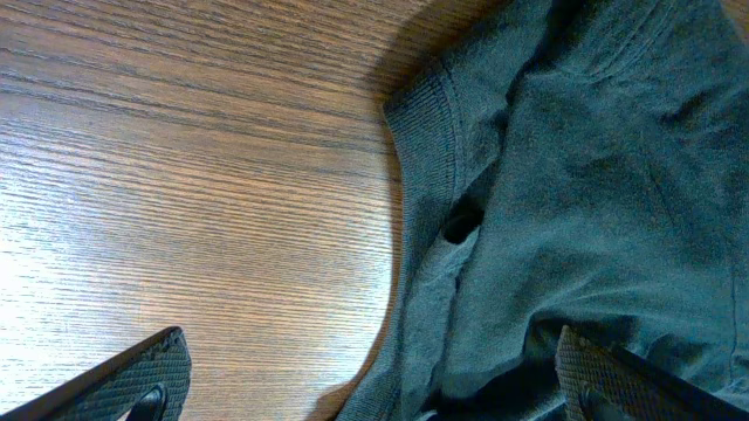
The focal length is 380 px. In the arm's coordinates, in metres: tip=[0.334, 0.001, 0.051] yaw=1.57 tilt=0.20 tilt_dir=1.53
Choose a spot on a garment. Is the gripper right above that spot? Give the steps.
Garment: pixel (568, 124)
Going straight down, the gripper lands at: (342, 226)
Offset right in the image ≈ 0.089 m
Offset up in the image ≈ 0.038 m
Image right, in the arm's axes = (cos(yaw), sin(yaw)) = (cos(1.57), sin(1.57)) = (0.001, 1.000)
Image up, in the arm's axes = (-sin(yaw), cos(yaw)) = (-1.000, 0.001)
Move = offset right · image right + offset up · image up = 0.089 · (0.001, 1.000) + 0.038 · (-1.000, 0.001) = (-0.038, 0.089) m
Target = tip + move = (0.334, 0.001) + (-0.038, 0.089) = (0.296, 0.090) m
Distance to move = √((-0.038)² + 0.089²) = 0.097 m
Lined up (within 0.02 m)? 0.097 ≥ 0.02, so no
